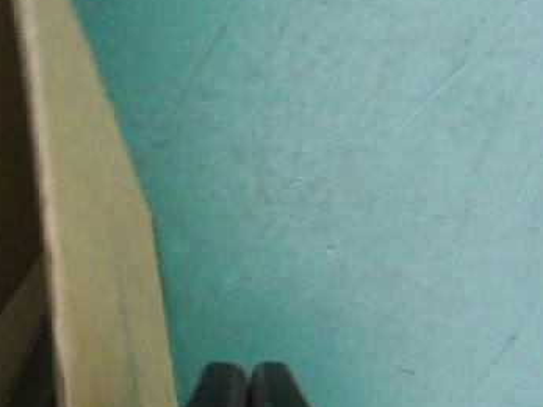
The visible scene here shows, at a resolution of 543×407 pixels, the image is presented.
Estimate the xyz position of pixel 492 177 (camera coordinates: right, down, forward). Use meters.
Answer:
(0.078, -0.009, 0.277)

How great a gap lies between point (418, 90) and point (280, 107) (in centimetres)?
5.0

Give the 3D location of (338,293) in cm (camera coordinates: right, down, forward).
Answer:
(2.3, 3.2, 27.1)

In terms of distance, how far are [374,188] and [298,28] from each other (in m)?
0.07

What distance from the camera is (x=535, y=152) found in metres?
0.28

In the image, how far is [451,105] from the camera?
0.28 meters

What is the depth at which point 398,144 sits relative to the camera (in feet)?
0.91

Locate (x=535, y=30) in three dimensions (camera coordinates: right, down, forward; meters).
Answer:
(0.094, -0.062, 0.284)

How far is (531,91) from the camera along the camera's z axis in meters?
0.28

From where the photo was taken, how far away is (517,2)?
0.937ft

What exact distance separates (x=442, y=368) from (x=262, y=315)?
2.52 inches

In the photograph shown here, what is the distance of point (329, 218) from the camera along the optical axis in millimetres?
275

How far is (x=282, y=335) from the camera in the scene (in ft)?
0.88

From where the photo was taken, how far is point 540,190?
276 millimetres

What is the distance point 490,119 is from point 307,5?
7.8cm

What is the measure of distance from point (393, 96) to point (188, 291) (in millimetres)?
101

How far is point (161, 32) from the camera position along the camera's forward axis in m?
0.28
